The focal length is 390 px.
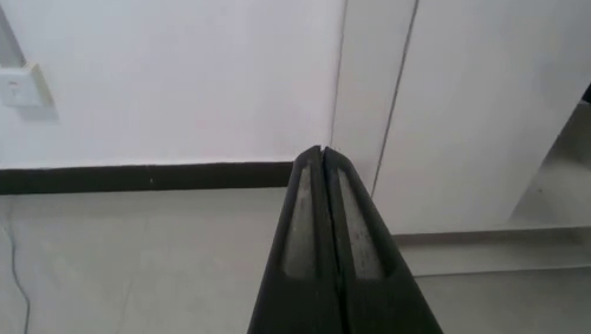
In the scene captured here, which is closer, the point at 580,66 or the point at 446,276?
the point at 580,66

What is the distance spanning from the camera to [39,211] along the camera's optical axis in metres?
0.678

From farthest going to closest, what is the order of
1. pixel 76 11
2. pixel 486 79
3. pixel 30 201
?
1. pixel 30 201
2. pixel 76 11
3. pixel 486 79

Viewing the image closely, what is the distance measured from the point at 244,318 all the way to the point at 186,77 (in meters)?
0.378

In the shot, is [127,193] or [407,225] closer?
[407,225]

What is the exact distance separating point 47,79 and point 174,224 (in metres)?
0.302

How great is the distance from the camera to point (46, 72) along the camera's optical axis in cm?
56.8

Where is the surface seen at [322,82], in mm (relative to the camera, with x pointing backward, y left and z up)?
(-622, -43, 137)

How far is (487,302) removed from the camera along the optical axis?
0.616 meters

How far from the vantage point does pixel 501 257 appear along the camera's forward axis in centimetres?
66.3

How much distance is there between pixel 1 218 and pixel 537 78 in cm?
84.1

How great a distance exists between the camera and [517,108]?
0.421m

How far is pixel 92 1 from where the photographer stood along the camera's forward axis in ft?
1.698

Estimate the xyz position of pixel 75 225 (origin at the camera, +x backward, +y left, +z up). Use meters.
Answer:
(-0.663, 0.389, -0.103)

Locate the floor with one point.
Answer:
(127, 278)

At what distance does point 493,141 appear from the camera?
448 mm

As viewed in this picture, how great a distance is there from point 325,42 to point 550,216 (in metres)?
0.440

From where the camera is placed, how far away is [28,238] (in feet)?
2.103
